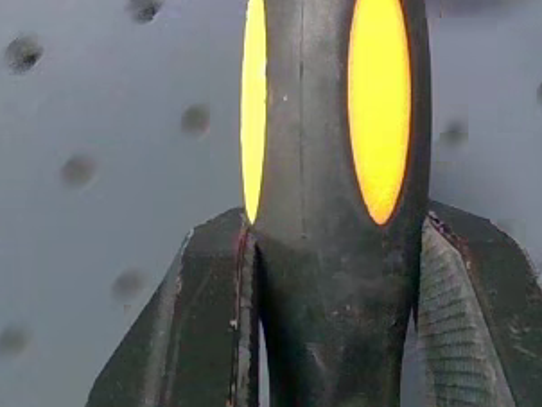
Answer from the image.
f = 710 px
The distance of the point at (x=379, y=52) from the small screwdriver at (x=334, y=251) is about 2.4 centimeters.
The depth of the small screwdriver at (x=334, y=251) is 8.3 centimeters.
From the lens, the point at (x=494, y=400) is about 6.6 centimeters away.
